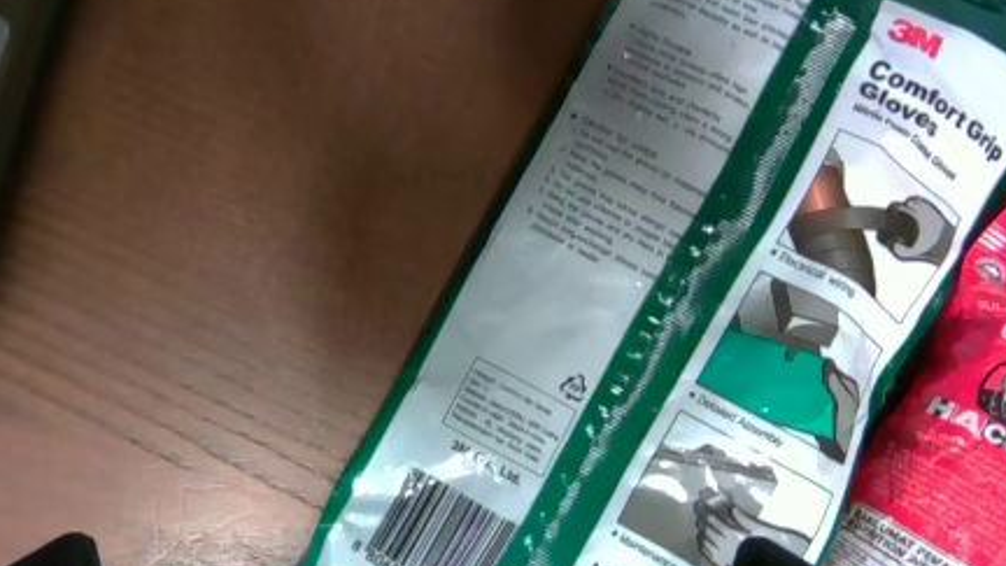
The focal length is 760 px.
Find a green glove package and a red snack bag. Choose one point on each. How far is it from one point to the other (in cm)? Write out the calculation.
Green glove package: pixel (839, 50), depth ~ 22.5 cm
Red snack bag: pixel (990, 543), depth ~ 20.9 cm
Difference across the image ~ 14.7 cm
Depth difference = 22.5 - 20.9 = 1.6 cm
Total distance = sqrt(difference across the image**2 + depth difference**2) = sqrt(14.7**2 + 1.6**2) = 14.8 cm
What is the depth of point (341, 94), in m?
0.240
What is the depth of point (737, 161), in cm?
22.4
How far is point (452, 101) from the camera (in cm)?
24.1
